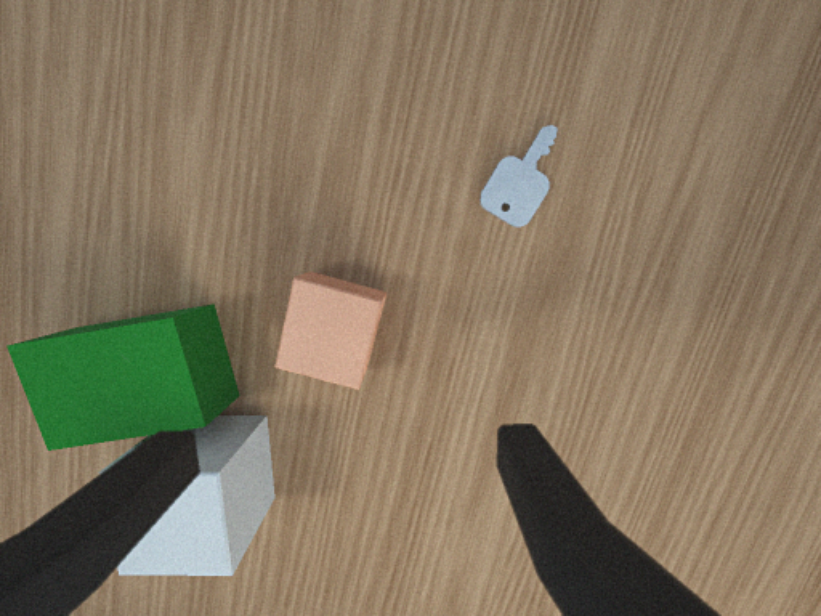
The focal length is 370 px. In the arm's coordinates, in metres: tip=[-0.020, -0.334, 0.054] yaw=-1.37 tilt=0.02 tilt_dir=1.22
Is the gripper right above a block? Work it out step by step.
Block: at (329, 329)
Where the gripper would land: (382, 342)
Gap right in the image ≈ -0.020 m
Gap up in the image ≈ 0.013 m
Image right, in the arm's axes = (cos(yaw), sin(yaw)) = (cos(-1.37), sin(-1.37)) = (0.199, -0.980)
Image up, in the arm's axes = (-sin(yaw), cos(yaw)) = (0.980, 0.199)
Move = gap right × image right + gap up × image up = -0.020 × (0.199, -0.980) + 0.013 × (0.980, 0.199) = (0.009, 0.022) m
New position = tip + move = (-0.020, -0.334) + (0.009, 0.022) = (-0.011, -0.312) m
Length of the move = √(0.009² + 0.022²) = 0.024 m
Lined up (within 0.02 m)? 0.024 ≥ 0.02, so no
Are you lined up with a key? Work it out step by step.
Key: at (518, 183)
Where the gripper would land: (382, 342)
Gap right in the image ≈ 0.064 m
Gap up in the image ≈ 0.074 m
Image right, in the arm's axes = (cos(yaw), sin(yaw)) = (cos(-1.37), sin(-1.37)) = (0.199, -0.980)
Image up, in the arm's axes = (-sin(yaw), cos(yaw)) = (0.980, 0.199)
Move = gap right × image right + gap up × image up = 0.064 × (0.199, -0.980) + 0.074 × (0.980, 0.199) = (0.085, -0.048) m
New position = tip + move = (-0.020, -0.334) + (0.085, -0.048) = (0.065, -0.382) m
Length of the move = √(0.085² + (-0.048)²) = 0.098 m
Lined up (within 0.02 m)? 0.098 ≥ 0.02, so no
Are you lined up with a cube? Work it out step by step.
Cube: at (212, 504)
Where the gripper would land: (382, 342)
Gap right in the image ≈ -0.066 m
Gap up in the image ≈ -0.053 m
Image right, in the arm's axes = (cos(yaw), sin(yaw)) = (cos(-1.37), sin(-1.37)) = (0.199, -0.980)
Image up, in the arm's axes = (-sin(yaw), cos(yaw)) = (0.980, 0.199)
Move = gap right × image right + gap up × image up = -0.066 × (0.199, -0.980) + (-0.053) × (0.980, 0.199) = (-0.065, 0.054) m
New position = tip + move = (-0.020, -0.334) + (-0.065, 0.054) = (-0.085, -0.280) m
Length of the move = √((-0.065)² + 0.054²) = 0.085 m
Lined up (within 0.02 m)? 0.085 ≥ 0.02, so no
